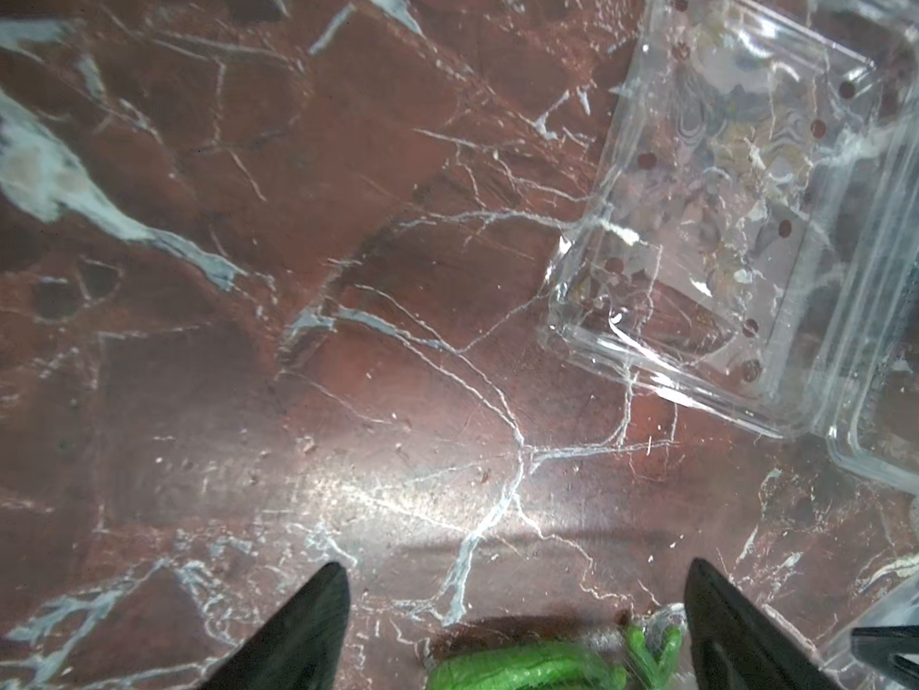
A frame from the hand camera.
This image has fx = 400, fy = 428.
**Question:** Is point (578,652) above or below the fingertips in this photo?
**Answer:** below

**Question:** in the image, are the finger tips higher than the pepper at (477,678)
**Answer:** yes

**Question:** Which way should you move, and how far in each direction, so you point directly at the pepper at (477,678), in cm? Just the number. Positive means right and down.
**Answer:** (-1.6, +10.8)

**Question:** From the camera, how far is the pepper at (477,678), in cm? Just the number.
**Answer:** 17.3

